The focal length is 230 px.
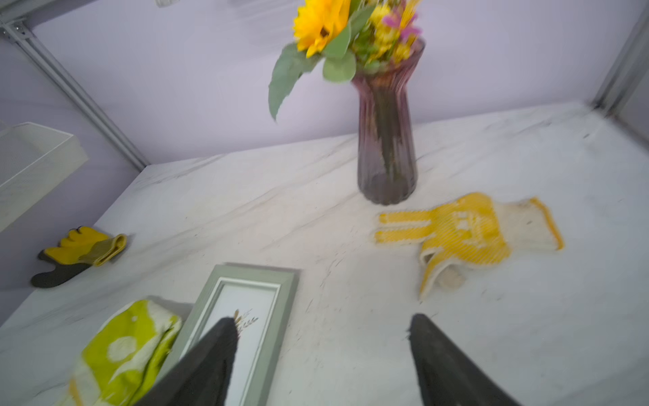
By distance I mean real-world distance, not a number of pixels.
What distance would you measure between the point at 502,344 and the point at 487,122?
0.413 meters

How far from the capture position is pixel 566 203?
0.324m

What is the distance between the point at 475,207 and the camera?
0.339 meters

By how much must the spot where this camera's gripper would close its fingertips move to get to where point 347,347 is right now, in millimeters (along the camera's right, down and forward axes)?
(33, 114, 180)

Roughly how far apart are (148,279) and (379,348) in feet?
1.379

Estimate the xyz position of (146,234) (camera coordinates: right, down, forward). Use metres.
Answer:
(-0.392, 0.071, 0.512)

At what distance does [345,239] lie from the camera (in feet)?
1.232

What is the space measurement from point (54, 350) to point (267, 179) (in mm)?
447

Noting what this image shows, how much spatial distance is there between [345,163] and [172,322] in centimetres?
40.8

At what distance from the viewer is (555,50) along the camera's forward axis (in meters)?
0.426

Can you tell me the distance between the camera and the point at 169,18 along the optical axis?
478 mm

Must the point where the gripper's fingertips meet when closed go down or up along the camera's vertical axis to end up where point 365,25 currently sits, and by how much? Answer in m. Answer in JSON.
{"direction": "up", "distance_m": 0.214}

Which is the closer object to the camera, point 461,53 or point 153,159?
point 461,53

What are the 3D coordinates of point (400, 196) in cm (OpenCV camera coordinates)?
(13.5, -0.8, 38.6)

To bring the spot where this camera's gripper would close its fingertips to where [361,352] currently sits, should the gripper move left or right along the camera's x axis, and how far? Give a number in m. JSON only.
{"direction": "right", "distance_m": 0.047}

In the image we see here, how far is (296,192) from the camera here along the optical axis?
0.483 m

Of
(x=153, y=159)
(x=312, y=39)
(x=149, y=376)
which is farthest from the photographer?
(x=153, y=159)

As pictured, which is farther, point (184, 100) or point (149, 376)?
point (184, 100)

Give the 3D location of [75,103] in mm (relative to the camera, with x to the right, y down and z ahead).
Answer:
(-667, -248, 618)

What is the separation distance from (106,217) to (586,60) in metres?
1.126

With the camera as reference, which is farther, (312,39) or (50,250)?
(50,250)

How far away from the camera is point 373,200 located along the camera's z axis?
39.2cm

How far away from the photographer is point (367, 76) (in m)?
0.254

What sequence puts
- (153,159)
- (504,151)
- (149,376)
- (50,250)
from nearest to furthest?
(149,376) < (504,151) < (50,250) < (153,159)

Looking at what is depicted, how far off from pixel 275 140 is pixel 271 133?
2.0cm

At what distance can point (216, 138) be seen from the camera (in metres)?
0.660

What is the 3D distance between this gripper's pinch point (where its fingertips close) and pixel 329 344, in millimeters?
219
